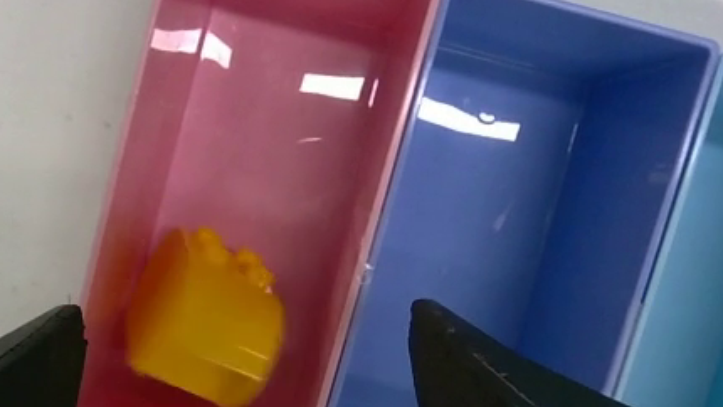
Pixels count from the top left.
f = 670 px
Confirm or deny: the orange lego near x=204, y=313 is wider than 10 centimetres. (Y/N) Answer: N
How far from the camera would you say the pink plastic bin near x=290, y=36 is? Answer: 24.3 centimetres
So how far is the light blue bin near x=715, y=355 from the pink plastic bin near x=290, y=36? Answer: 19.7 centimetres
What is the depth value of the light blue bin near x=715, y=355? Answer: 24.5 centimetres
